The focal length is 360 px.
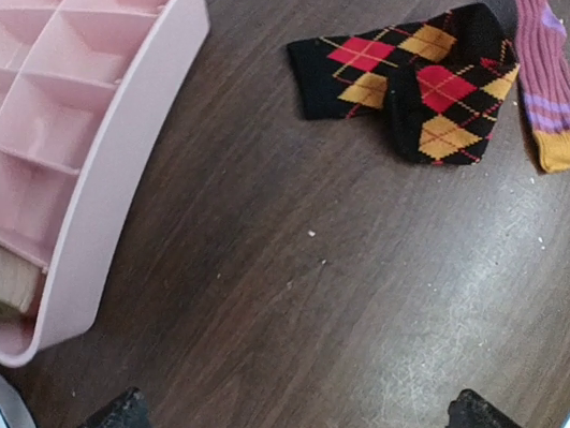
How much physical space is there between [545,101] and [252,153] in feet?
0.886

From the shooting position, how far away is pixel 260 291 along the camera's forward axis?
24.6cm

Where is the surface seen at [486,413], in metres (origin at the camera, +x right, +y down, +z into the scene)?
(0.050, 0.049, 0.071)

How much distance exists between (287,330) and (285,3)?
10.88 inches

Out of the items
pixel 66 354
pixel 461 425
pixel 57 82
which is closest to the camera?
pixel 461 425

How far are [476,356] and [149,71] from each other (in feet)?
1.003

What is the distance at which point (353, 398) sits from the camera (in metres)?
0.230

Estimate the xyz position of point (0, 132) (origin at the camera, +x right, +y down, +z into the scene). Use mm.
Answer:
(-214, -63, 211)

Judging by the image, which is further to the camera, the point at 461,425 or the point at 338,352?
the point at 338,352

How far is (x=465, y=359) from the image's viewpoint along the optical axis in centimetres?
23.3

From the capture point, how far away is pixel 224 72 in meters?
0.278

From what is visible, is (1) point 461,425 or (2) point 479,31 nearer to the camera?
(1) point 461,425

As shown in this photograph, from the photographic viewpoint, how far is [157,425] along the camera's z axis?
228mm

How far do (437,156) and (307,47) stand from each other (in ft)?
0.439

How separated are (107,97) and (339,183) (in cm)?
17.5

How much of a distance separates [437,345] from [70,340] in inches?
11.12

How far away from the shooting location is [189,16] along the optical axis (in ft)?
0.752

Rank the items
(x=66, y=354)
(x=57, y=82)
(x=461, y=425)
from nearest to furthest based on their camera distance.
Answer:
1. (x=461, y=425)
2. (x=57, y=82)
3. (x=66, y=354)

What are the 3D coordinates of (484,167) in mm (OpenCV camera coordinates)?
(161, -39, 260)

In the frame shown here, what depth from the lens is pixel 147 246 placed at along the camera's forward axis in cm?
25.3

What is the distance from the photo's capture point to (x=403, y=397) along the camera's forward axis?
229 mm

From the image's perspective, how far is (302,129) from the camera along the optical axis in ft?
0.877
